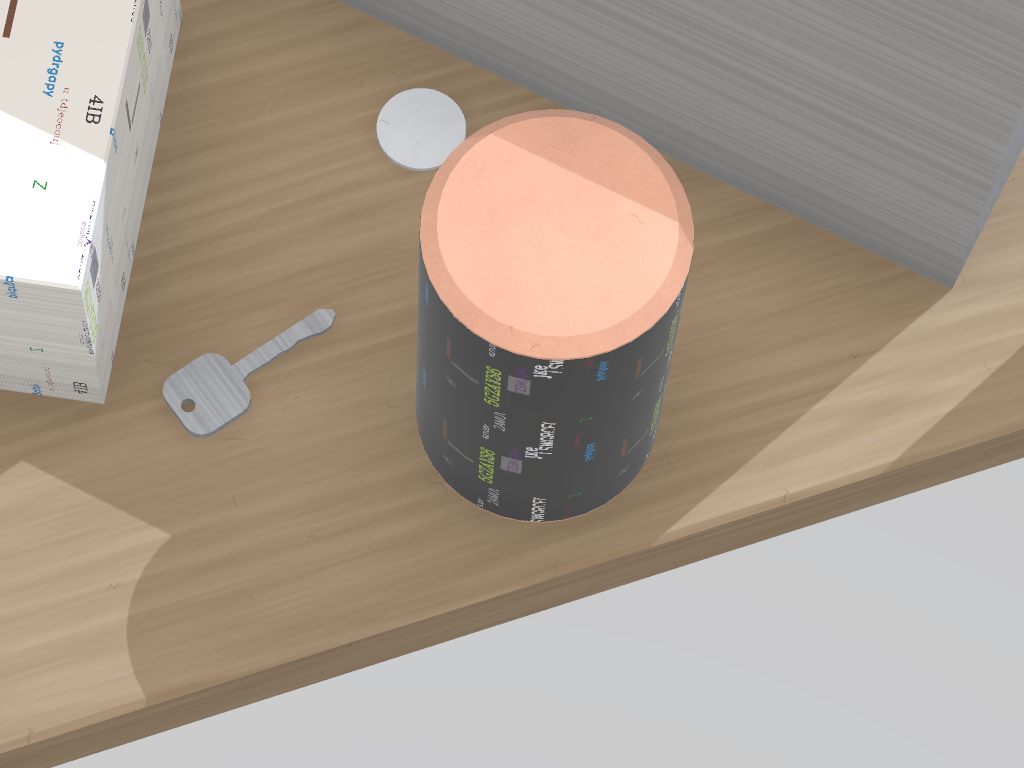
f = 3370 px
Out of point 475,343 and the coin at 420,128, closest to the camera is point 475,343.
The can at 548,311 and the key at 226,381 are 5.8 inches apart.
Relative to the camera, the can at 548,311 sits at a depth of 31.4 inches.
